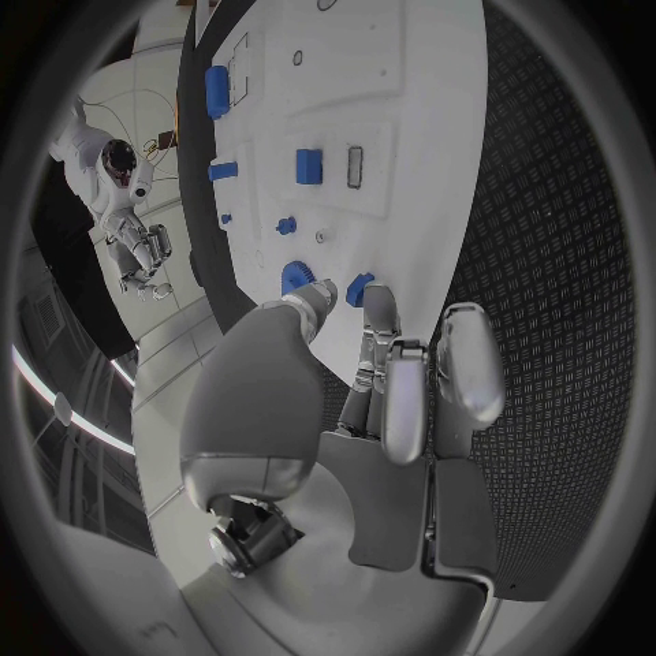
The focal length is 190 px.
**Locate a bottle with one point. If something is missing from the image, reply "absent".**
absent

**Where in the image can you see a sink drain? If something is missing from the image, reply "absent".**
absent

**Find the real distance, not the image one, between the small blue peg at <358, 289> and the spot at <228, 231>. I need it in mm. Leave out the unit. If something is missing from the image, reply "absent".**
300

